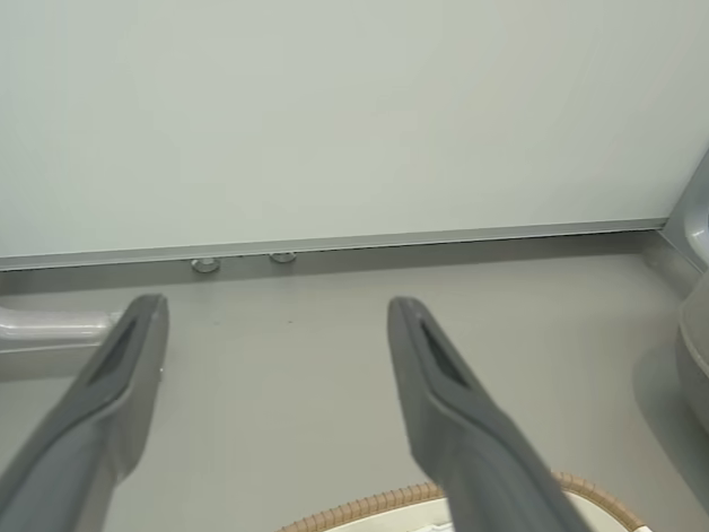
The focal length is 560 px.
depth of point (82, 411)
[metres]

0.073 metres

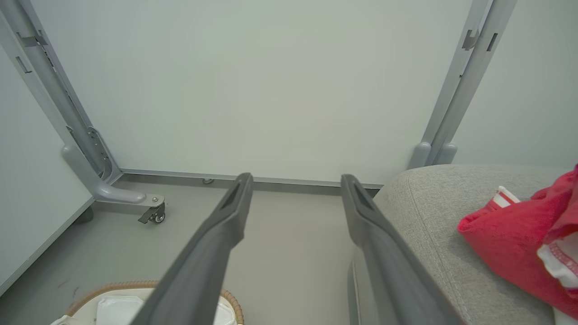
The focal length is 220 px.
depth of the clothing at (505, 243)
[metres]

0.174 metres

